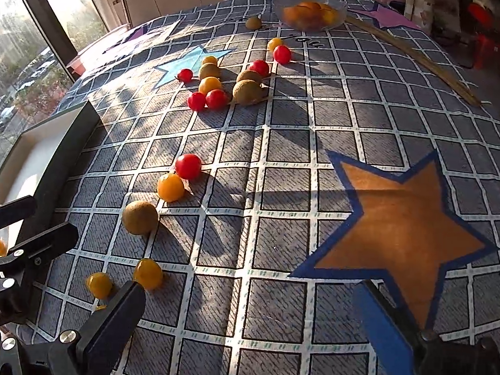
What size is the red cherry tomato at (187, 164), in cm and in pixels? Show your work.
Physical size: about 2.0 cm
Edges: (186, 179), (189, 153)
Size in pixels = sqrt((189 - 186)^2 + (179 - 153)^2) = 26 px
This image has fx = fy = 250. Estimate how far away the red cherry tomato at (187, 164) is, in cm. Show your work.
Depth = focal length * physical size / size in pixels = 250 * 2.0 / 26 = 19.2 cm
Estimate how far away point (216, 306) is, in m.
0.143
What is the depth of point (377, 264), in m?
0.137
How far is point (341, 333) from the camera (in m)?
0.121
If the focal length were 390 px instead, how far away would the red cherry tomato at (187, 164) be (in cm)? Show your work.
Depth = focal length * physical size / size in pixels = 390 * 2.0 / 26 = 30.0 cm
